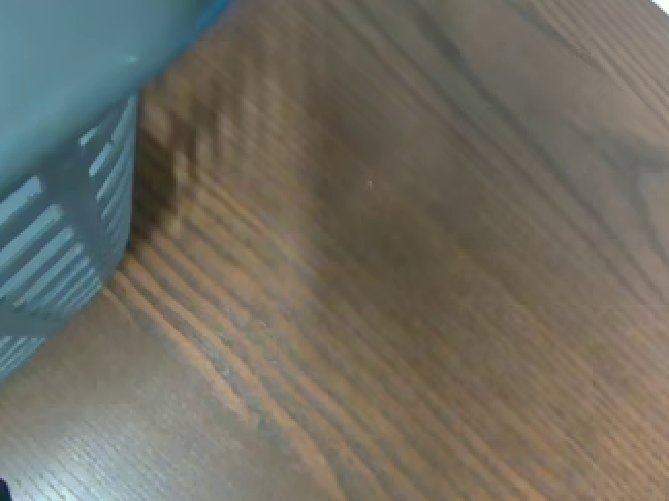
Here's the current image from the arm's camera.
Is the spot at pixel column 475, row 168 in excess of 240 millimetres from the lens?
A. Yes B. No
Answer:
A
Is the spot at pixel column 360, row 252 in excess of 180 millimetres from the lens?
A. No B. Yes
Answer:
B
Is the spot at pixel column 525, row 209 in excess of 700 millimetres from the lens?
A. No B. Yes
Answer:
A
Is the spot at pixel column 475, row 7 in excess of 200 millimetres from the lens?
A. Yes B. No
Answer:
A
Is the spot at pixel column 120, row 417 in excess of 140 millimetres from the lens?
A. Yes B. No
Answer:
A
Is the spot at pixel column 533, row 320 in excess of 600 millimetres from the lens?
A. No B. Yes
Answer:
A
